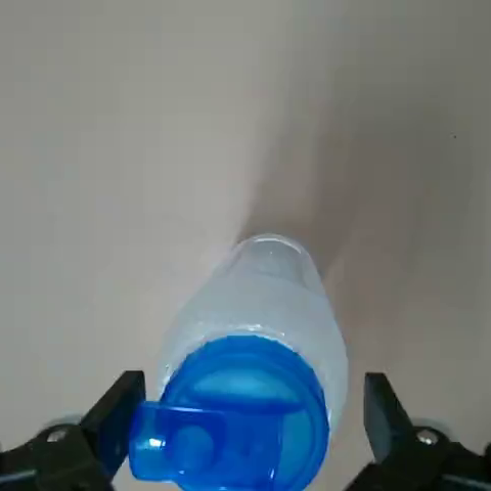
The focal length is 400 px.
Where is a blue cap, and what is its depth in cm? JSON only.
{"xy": [238, 421], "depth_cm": 12.8}
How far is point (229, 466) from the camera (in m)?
0.13
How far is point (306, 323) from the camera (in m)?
0.16
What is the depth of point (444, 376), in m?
0.38
